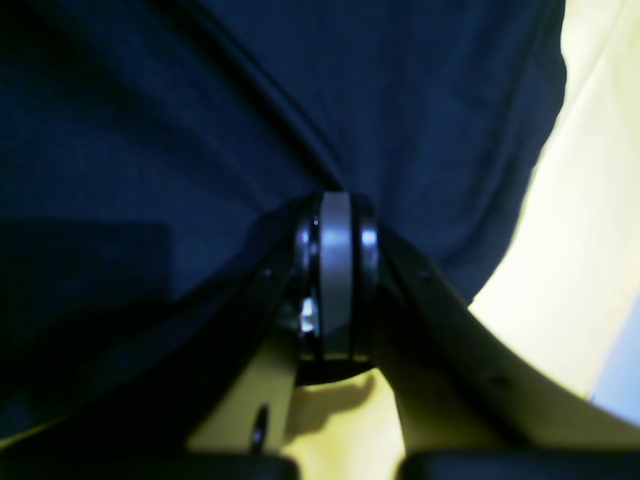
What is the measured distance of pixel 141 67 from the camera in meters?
0.113

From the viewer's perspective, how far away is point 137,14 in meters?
0.111

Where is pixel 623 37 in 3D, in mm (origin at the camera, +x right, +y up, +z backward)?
(223, 149, -268)

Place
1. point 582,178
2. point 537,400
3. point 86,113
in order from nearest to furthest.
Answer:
1. point 537,400
2. point 86,113
3. point 582,178

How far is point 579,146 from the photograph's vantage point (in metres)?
0.259

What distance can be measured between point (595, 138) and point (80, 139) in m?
0.315

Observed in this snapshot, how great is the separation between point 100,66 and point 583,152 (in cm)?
29.3

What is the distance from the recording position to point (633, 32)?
0.902ft

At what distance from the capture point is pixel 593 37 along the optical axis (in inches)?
9.73

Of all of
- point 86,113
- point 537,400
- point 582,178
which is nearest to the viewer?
point 537,400

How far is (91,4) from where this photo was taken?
0.104 meters

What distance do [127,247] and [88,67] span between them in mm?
50

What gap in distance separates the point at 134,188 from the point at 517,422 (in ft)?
0.350

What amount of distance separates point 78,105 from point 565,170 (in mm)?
276

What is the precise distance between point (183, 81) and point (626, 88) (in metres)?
0.332

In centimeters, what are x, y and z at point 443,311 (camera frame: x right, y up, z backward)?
(2.3, -1.3, -7.0)

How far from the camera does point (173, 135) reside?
0.386 ft

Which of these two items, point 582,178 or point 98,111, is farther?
point 582,178

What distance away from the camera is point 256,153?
12.7 centimetres

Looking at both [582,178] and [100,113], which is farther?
[582,178]

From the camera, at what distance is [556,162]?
24.6cm

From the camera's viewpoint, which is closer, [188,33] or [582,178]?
[188,33]

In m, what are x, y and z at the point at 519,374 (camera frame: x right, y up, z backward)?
(0.029, -0.020, -0.056)
